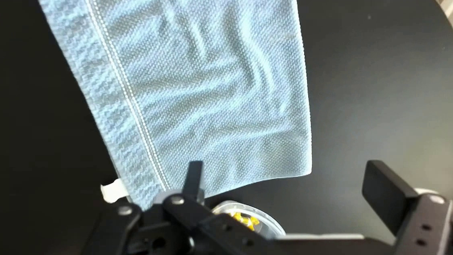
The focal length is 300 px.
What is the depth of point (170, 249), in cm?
11.7
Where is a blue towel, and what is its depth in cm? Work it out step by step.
Location: (188, 67)
Opposite edges: (88, 104), (306, 83)
Size in the image = sqrt((306 - 88)^2 + (104 - 83)^2) = 219 px
Real size ≈ 34.8 cm
Depth = focal length * real size / size in the image = 300 * 34.8 / 219 = 47.7 cm
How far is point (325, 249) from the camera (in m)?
0.091
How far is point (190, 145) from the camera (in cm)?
50.2
